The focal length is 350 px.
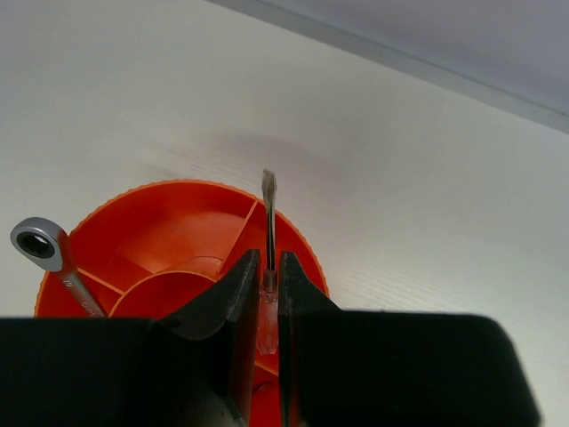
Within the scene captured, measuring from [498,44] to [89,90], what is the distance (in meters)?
0.317

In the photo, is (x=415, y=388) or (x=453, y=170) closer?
(x=415, y=388)

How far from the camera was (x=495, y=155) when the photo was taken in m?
0.294

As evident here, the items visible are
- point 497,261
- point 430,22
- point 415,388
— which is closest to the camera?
point 415,388

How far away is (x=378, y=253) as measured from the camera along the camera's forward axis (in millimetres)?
280

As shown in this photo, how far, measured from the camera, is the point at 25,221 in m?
0.155

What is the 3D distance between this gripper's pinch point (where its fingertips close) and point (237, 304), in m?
0.061

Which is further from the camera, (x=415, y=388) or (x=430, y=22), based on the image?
(x=430, y=22)

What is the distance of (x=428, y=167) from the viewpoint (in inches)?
11.35

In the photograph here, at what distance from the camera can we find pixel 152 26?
27.8 cm

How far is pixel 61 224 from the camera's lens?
261 mm

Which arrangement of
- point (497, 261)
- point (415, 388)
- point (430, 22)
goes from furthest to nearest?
1. point (497, 261)
2. point (430, 22)
3. point (415, 388)

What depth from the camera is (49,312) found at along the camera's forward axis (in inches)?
6.96

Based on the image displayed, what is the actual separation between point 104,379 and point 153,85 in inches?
11.20

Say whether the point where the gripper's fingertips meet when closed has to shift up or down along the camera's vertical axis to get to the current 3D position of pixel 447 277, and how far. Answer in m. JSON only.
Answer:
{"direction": "down", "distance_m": 0.032}

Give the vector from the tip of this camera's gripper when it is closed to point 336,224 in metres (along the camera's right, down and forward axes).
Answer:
(0.050, -0.012, 0.129)

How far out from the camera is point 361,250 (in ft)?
0.914

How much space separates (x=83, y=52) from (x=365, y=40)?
0.231 meters

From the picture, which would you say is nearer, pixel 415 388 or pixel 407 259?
pixel 415 388

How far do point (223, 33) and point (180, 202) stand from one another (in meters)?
0.152

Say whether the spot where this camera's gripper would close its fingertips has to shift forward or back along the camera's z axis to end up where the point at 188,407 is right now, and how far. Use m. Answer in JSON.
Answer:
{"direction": "back", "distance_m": 0.095}

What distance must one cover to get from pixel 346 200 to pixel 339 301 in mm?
80

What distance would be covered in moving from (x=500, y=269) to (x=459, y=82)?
16.3 cm

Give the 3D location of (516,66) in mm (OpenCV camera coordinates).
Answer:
(190, -123, 277)

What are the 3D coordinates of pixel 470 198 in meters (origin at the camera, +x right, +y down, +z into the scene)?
(0.159, -0.017, 0.289)

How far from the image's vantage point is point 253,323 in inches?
5.04

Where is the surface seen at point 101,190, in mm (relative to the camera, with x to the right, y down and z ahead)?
(-138, -21, 265)
